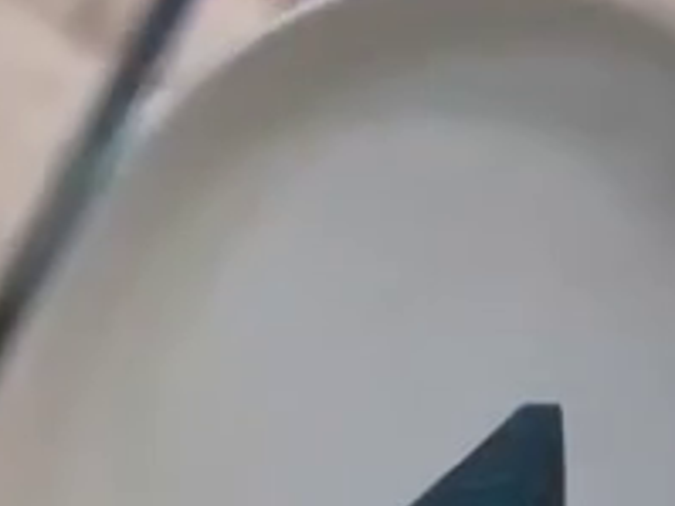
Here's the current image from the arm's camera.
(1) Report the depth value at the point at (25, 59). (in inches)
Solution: 21.6
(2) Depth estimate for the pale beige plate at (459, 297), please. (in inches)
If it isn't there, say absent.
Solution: 8.6
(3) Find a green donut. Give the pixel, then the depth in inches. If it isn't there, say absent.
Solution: absent
